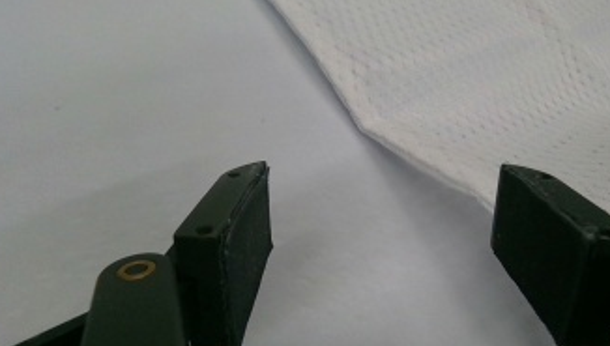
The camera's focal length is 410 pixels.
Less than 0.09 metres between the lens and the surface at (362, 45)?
no

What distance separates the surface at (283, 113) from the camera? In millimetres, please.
165 millimetres

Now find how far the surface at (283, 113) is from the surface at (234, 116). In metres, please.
0.019 metres

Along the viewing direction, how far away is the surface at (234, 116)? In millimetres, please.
160 millimetres

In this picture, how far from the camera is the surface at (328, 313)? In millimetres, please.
133 millimetres

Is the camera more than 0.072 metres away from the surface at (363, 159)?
yes

